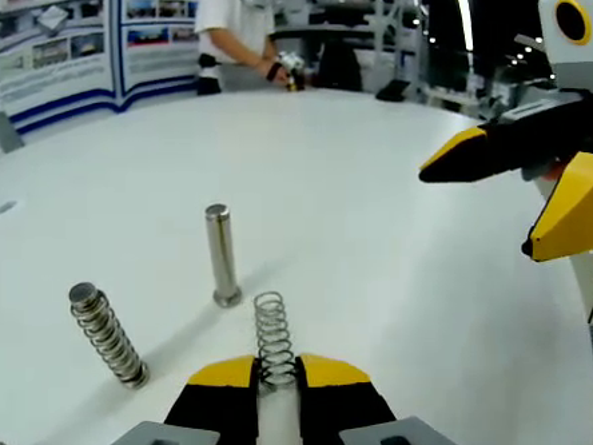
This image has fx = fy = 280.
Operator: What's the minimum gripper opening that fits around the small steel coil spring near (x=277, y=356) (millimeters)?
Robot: 16 millimeters
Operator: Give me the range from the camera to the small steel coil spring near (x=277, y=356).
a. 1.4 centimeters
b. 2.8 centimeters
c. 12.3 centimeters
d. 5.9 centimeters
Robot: c. 12.3 centimeters
